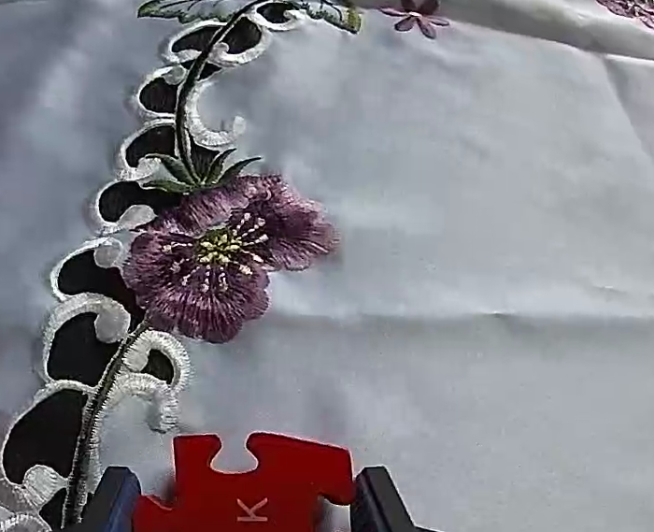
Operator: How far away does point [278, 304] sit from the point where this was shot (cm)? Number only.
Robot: 15.3
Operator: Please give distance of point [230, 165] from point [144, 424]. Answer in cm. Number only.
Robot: 8.7
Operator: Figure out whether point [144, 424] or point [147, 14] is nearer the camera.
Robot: point [144, 424]
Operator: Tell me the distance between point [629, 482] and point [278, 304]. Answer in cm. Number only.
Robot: 11.1
